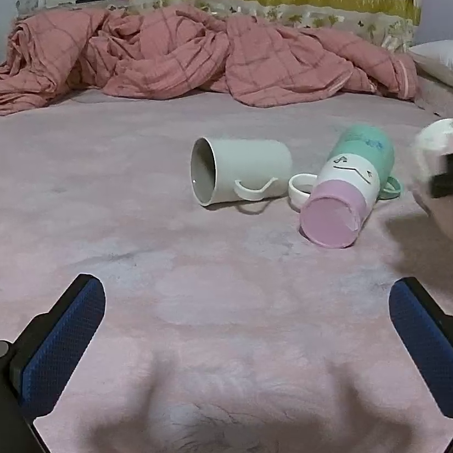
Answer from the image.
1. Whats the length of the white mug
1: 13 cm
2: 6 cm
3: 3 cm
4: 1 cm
1
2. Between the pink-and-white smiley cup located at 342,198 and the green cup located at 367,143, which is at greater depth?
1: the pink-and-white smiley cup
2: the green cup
2
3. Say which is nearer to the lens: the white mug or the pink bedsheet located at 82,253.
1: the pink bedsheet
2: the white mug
1
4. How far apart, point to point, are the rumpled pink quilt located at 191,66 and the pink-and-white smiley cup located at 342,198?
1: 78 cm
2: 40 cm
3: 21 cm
1
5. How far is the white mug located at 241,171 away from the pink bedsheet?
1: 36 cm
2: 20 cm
2
